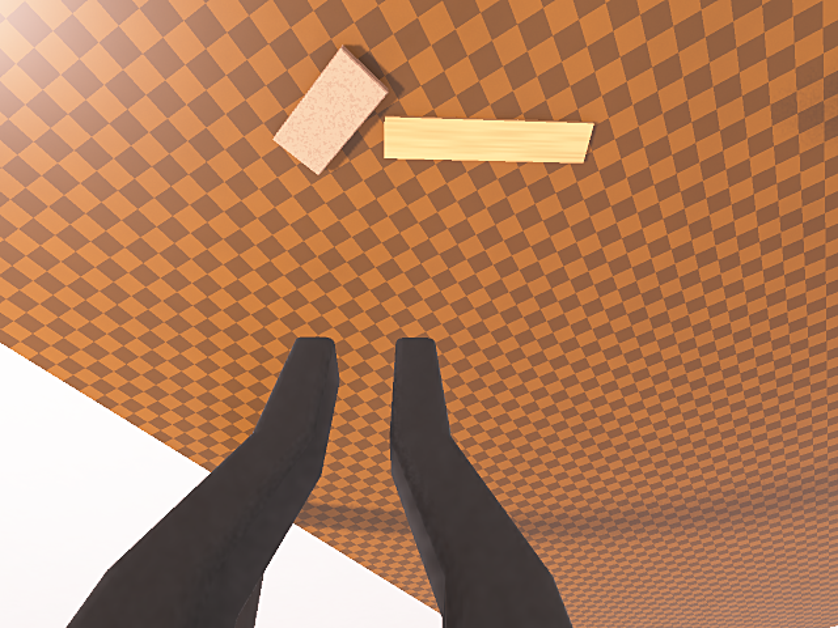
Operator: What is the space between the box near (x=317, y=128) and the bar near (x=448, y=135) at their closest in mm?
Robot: 8 mm
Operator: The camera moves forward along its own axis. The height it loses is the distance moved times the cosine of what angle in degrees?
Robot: 39°
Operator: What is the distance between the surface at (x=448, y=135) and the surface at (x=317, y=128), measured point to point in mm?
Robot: 76 mm
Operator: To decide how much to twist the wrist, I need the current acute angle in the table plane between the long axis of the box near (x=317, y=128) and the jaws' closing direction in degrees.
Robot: 47°
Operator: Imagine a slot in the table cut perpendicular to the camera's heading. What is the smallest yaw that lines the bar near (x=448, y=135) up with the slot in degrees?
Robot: 3°
